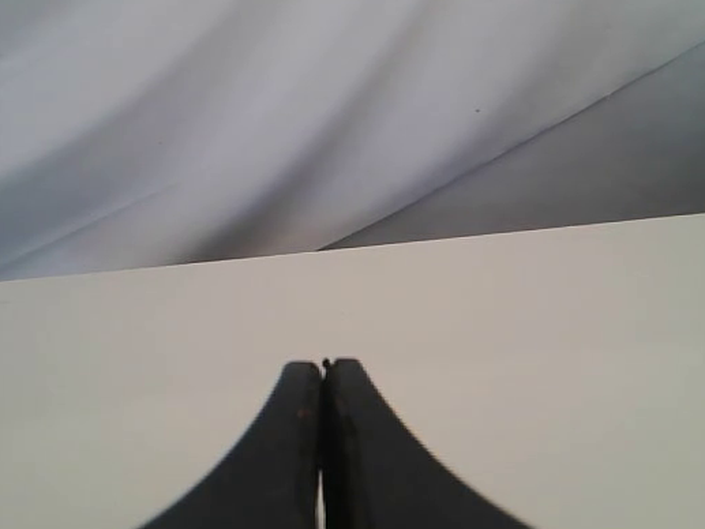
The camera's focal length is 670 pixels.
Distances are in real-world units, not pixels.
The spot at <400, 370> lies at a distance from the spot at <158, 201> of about 59.0 centimetres.
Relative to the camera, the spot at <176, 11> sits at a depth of 86.5 centimetres.
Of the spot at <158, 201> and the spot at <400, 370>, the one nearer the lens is the spot at <400, 370>.
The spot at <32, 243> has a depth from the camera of 99.5 centimetres.
